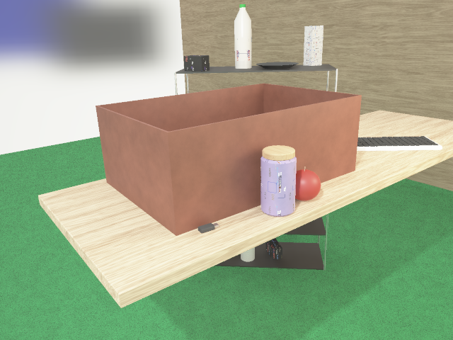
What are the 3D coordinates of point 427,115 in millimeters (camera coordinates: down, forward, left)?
(-455, 3240, -1686)

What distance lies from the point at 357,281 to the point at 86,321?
4.678 ft

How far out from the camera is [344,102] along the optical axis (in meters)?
1.019

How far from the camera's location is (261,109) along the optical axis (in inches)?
54.33

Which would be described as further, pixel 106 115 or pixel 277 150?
pixel 106 115

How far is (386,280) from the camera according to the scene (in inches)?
83.07

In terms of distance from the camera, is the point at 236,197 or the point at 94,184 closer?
the point at 236,197

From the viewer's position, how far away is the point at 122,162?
3.156 ft

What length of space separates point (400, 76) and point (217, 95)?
104.50 inches

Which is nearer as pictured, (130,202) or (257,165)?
(257,165)

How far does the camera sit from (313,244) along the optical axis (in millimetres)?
2473

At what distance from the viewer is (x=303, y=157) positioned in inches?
38.44

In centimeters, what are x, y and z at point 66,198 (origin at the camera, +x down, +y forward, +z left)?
(7.4, 100.1, 41.6)

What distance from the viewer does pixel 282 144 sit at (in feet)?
3.011

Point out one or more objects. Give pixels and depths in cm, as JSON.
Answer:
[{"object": "jar", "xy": [278, 180], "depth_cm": 83.0}]

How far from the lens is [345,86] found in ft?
12.419

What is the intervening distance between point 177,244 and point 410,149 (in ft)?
2.998

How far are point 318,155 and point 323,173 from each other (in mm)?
64
